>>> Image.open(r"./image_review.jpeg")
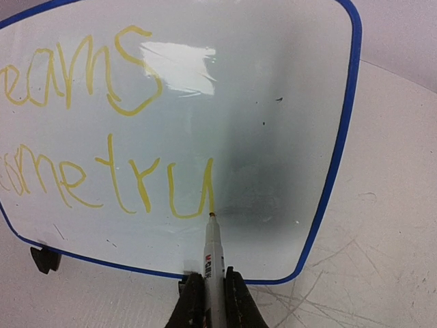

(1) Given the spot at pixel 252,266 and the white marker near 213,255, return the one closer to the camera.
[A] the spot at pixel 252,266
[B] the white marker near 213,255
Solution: B
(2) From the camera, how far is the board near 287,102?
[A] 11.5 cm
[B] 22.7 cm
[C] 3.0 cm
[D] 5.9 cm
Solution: A
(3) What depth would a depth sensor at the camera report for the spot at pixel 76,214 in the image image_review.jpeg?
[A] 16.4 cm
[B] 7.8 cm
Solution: A
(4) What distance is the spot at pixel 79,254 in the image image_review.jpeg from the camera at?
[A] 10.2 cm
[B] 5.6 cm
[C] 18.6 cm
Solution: C
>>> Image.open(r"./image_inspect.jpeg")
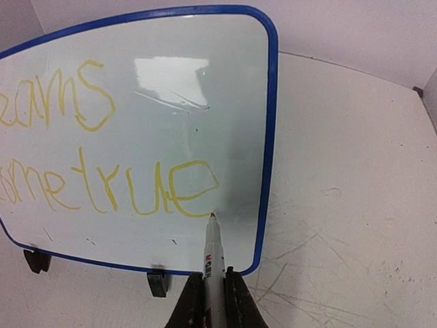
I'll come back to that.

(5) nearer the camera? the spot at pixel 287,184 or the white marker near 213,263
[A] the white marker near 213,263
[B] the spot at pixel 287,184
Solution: A
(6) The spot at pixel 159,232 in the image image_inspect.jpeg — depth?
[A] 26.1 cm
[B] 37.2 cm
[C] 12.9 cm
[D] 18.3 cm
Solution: D
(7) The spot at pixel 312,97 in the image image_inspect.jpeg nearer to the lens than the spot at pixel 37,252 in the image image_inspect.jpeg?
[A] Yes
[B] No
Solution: B
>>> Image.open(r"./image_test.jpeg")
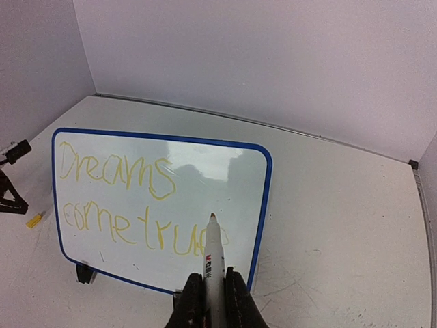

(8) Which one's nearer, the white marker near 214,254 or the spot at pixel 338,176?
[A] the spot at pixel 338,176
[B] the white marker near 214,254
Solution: B
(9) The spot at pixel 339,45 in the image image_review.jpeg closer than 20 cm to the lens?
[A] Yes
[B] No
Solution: A
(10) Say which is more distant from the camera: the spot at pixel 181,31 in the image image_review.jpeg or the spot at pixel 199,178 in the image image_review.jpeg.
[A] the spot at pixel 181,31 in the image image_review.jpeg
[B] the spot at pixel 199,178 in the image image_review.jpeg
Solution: B
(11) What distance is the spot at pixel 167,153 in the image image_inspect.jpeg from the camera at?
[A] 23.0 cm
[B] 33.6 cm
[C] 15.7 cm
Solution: C
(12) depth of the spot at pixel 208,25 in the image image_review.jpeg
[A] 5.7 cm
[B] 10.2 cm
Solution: B
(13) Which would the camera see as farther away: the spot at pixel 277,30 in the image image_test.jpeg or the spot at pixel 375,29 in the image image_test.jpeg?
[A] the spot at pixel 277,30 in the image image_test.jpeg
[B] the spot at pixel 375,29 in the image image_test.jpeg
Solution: A
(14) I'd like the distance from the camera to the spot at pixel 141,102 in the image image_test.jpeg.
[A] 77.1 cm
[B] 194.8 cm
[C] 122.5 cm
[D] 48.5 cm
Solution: A
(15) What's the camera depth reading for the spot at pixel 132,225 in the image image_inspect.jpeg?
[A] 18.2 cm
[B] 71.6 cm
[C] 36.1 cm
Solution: A
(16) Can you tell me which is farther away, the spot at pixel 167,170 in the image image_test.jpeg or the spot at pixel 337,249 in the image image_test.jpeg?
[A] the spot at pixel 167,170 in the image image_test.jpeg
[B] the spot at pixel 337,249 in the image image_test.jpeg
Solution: B
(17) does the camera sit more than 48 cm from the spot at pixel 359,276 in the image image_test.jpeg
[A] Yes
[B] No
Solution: B
